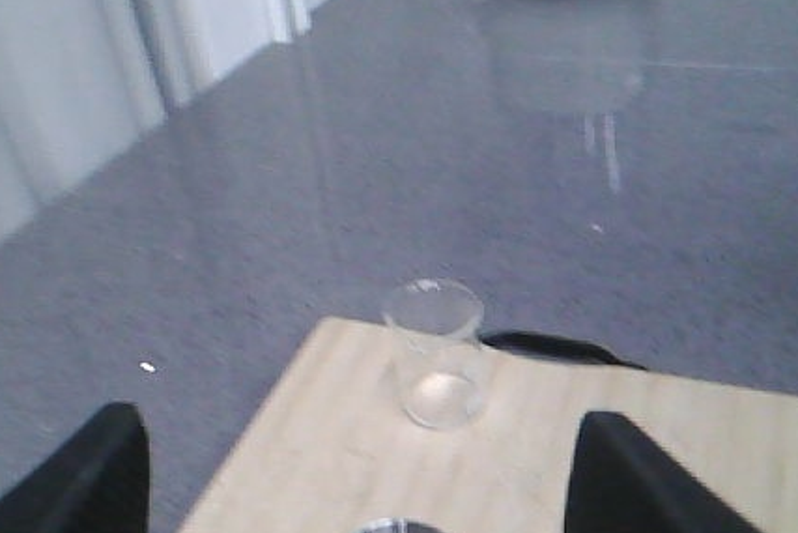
Is the wooden cutting board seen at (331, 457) to your left, gripper-wise? Write 1 for yes and 0 for no.
1
Give the depth of the wooden cutting board relative to the camera. A rough figure will do.
about 47 cm
